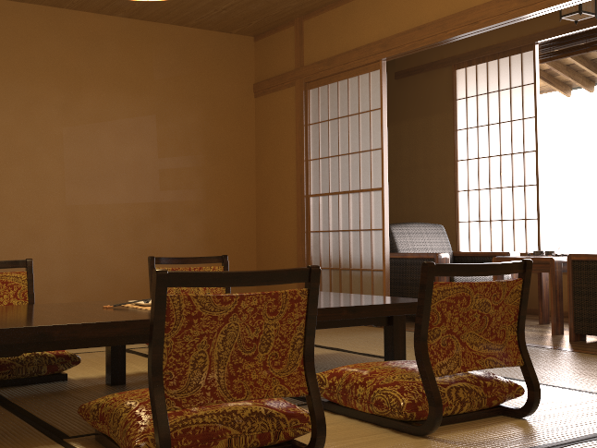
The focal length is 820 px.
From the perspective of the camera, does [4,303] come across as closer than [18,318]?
No

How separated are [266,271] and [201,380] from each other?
0.33 metres

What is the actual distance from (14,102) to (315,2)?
8.06 feet

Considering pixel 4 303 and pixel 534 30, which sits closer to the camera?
pixel 4 303

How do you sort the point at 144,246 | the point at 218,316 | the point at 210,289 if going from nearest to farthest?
1. the point at 218,316
2. the point at 210,289
3. the point at 144,246

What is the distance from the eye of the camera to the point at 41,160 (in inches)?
250

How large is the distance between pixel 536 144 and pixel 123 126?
3.44 metres

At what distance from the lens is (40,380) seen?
3648 millimetres

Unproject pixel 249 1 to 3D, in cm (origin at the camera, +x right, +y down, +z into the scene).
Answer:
(-38, -174, 635)

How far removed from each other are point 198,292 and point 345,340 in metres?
1.02

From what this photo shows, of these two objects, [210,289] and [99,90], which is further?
[99,90]

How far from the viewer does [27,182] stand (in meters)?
6.30

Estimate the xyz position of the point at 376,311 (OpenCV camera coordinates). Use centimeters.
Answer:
(32, 36, 334)

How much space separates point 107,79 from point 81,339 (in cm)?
426

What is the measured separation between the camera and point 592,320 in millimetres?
4830

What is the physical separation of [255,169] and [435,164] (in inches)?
70.0

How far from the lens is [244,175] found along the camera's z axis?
7354mm

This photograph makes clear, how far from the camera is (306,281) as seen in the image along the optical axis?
228 centimetres

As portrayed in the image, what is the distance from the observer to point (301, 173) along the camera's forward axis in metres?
6.77

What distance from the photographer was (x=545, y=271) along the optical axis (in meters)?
5.40

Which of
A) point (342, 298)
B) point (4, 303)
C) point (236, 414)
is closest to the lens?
point (236, 414)

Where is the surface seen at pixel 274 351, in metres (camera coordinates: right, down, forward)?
(-0.06, 0.35, 2.26)

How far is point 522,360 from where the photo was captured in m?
2.79
